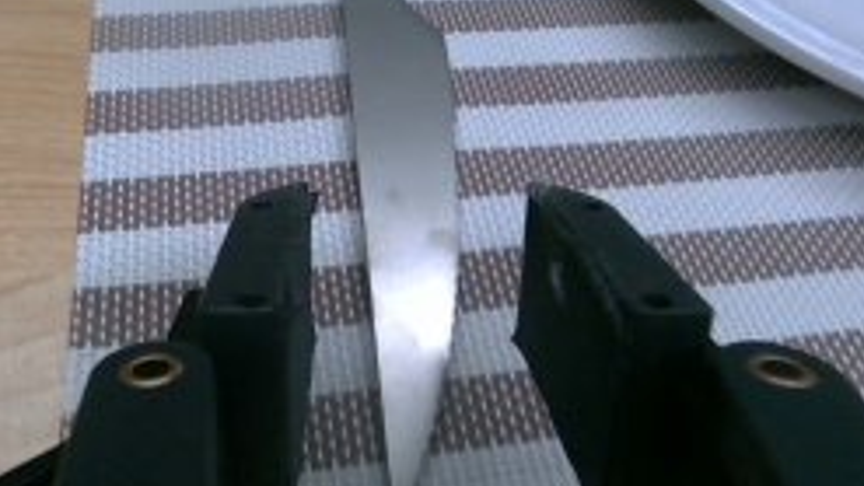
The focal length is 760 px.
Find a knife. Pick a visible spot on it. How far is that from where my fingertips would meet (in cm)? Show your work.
Where the fingertips would meet: at (408, 258), depth ~ 11.4 cm
Knife: at (397, 61), depth ~ 15.7 cm
Forward = object depth - fingertip depth = 15.7 - 11.4 = 4.3 cm
Right of the fingertips ~ 0.1 cm
Down from the fingertips ~ -3.8 cm
Straight-line distance = sqrt(forward**2 + right**2 + down**2) = sqrt(4.3**2 + 0.1**2 + (-3.8)**2) = 5.7 cm
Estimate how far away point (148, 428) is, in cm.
6.2
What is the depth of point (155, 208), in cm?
13.5
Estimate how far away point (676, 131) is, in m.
0.15
